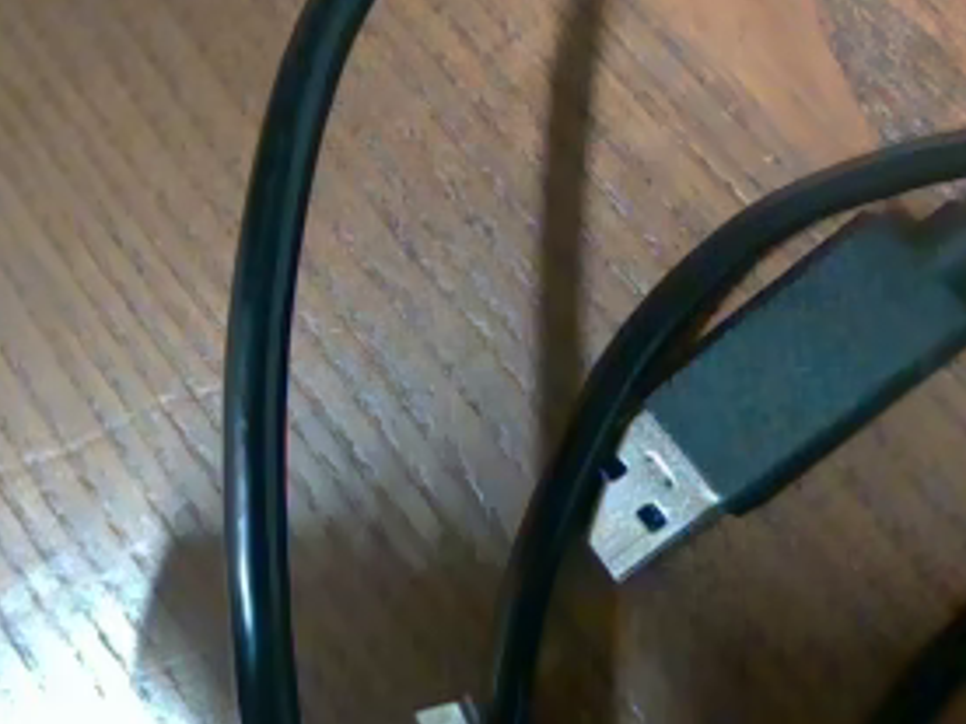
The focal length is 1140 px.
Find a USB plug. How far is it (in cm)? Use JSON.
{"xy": [866, 316], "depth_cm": 10.2}
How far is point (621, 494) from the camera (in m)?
0.109
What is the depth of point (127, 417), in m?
0.126
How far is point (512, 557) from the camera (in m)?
0.114
